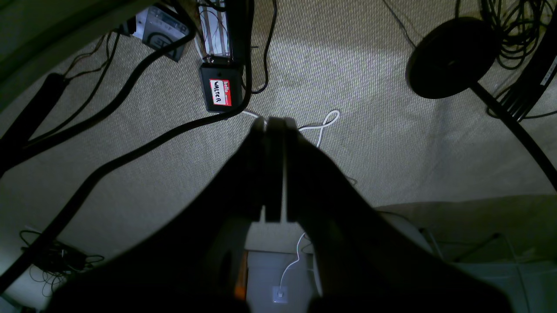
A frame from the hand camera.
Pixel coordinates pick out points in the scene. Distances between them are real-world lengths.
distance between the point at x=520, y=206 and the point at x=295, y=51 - 127 centimetres.
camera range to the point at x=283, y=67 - 64 centimetres.
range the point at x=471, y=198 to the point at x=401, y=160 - 46 centimetres.
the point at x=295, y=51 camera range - 61 centimetres.
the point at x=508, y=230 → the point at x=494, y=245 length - 17 centimetres.
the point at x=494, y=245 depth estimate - 134 centimetres.
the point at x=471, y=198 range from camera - 103 centimetres.
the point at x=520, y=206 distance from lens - 108 centimetres.
